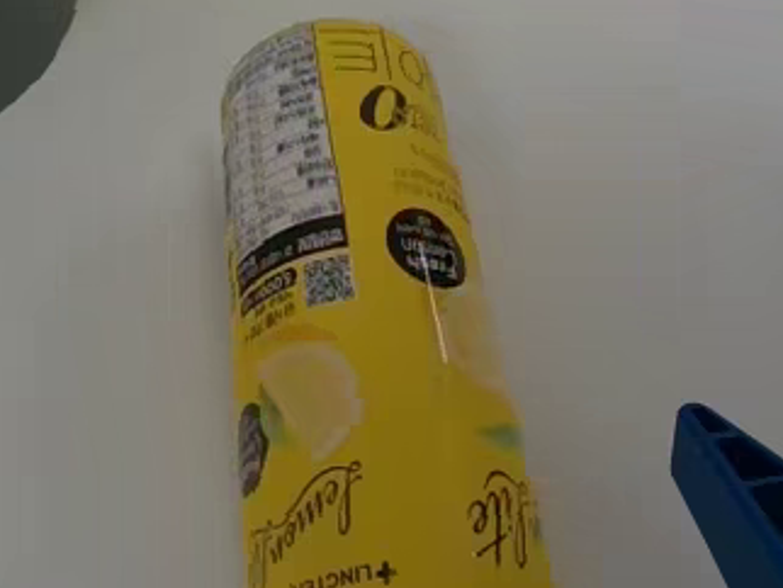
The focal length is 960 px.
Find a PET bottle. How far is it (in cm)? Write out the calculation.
Location: (370, 353)
Edge pixels: (241, 497), (524, 473)
Size in pixels = √((524 − 241)² + (497 − 473)²) = 284 px
True size ≈ 5.9 cm
Distance from the camera = focal length × true size / size in pixels = 960 × 5.9 / 284 = 19.9 cm
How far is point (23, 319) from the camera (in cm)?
28.5
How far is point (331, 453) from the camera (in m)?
0.188
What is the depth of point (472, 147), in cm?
29.6
